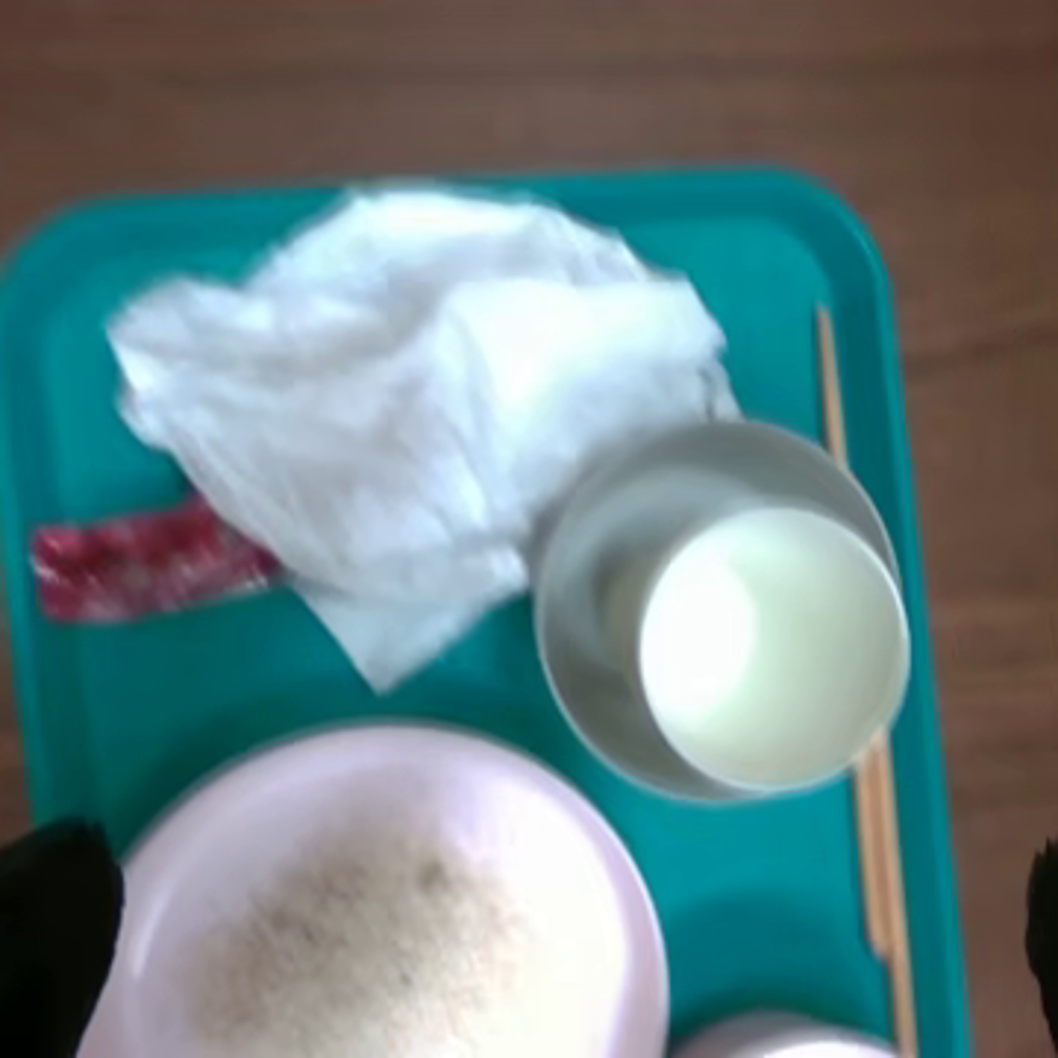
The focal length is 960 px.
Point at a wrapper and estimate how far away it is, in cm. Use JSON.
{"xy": [154, 559], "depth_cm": 29.6}
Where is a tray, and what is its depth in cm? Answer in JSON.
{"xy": [768, 251], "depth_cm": 34.6}
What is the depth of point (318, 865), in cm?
31.2
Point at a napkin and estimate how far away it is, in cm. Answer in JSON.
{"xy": [407, 412], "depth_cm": 31.3}
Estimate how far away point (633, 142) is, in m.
0.340
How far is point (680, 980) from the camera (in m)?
0.344
